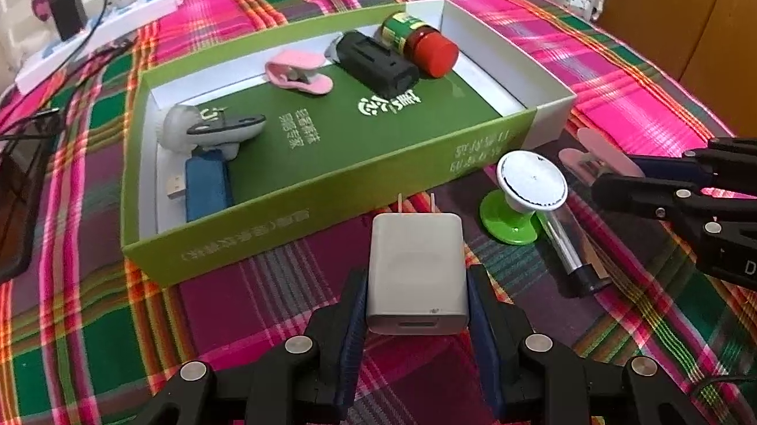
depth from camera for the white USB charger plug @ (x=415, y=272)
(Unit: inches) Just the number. 4
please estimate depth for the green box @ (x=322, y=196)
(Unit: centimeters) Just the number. 14
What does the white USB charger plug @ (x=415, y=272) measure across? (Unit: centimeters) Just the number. 3
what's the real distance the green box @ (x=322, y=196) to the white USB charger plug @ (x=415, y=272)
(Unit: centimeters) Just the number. 5
